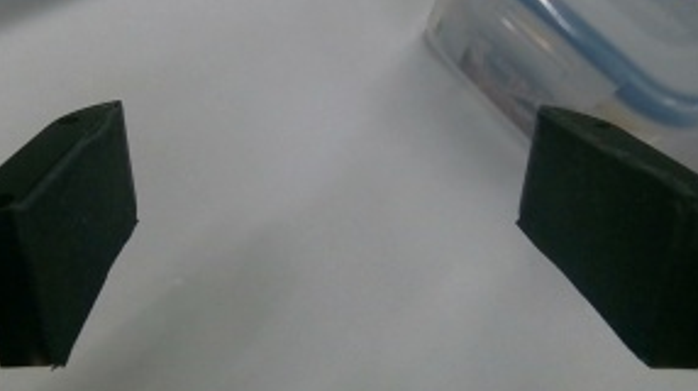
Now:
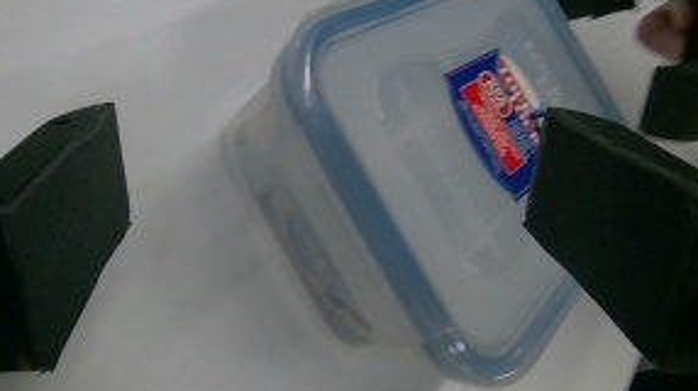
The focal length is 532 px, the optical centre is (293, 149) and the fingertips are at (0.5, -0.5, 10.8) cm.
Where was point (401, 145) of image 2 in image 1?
out of view
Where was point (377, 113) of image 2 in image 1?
out of view
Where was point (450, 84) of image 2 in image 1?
out of view
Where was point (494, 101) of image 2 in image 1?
out of view
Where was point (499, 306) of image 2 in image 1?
[696, 68]
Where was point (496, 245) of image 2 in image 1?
[683, 26]
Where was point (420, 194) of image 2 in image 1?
out of view
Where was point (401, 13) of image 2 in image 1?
out of view
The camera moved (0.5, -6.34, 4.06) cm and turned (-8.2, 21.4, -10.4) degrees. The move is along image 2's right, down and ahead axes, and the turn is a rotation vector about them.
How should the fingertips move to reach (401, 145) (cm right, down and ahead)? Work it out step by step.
In image 1: out of view, so can't triangulate
Depth by eye ≈ 11.9 cm
Right of the camera = (x − centre x) × depth ÷ focal length = (401 − 293) × 11.9 ÷ 532 = 2.4 cm
Down from the camera = (y − centre y) × depth ÷ focal length = (145 − 149) × 11.9 ÷ 532 = -0.1 cm
Offset = (right, down, depth) − fingertips = (2.4, -0.1, 11.9) − (0.5, -0.5, 10.8) = (1.9, 0.4, 1.1) cm
If I closed now, would that point be between the fingertips? maybe
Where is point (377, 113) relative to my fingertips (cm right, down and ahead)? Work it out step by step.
In image 1: out of view, so can't triangulate
Depth by eye ≈ 11.9 cm
Right of the camera = (x − centre x) × depth ÷ focal length = (377 − 293) × 11.9 ÷ 532 = 1.9 cm
Down from the camera = (y − centre y) × depth ÷ focal length = (113 − 149) × 11.9 ÷ 532 = -0.8 cm
Offset = (right, down, depth) − fingertips = (1.9, -0.8, 11.9) − (0.5, -0.5, 10.8) = (1.4, -0.3, 1.1) cm
If I closed now, would that point be between the fingertips? maybe
